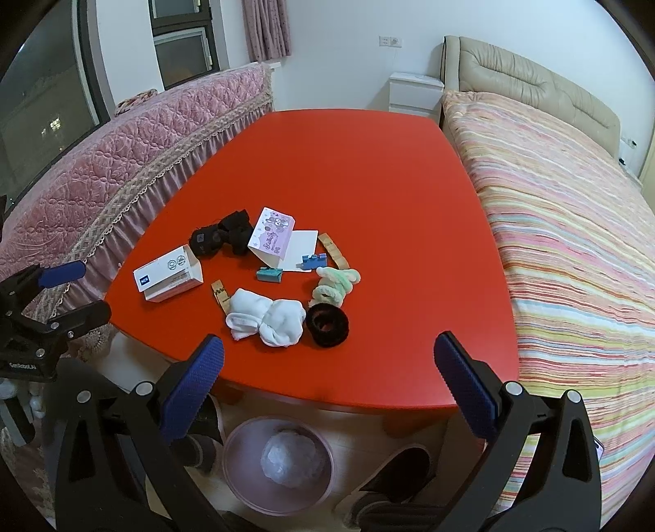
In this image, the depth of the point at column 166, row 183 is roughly 45.8 centimetres.
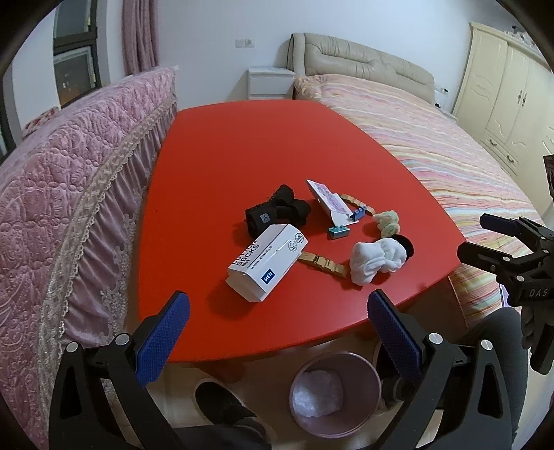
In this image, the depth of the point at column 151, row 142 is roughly 46.2 centimetres.
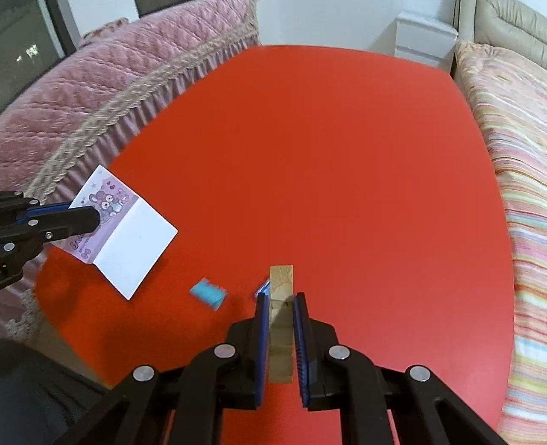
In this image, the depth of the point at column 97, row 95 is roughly 34.6 centimetres.
